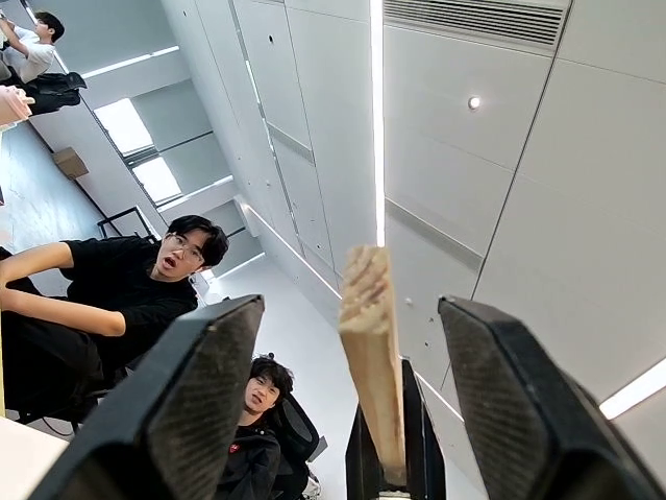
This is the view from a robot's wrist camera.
I need the actual distance from point 544,65 to point 175,243, not the on-screen one. Use mm. Just the number. Answer: 1531
I need the actual distance from point 501,386 to point 374,303, not the on-screen one. Use mm. Just the number. Answer: 35
I need the actual distance from point 38,258 to point 230,337, not the on-screen one. Use mm. Just the number. Answer: 1266
How far is point 374,303 from me, looking through this camera? Use mm. Just the number. Answer: 84
Camera distance of point 230,337? Use mm. Just the number. Answer: 77
What's the depth of point 175,243 in this frame? Use mm. Just the number. Answer: 1187
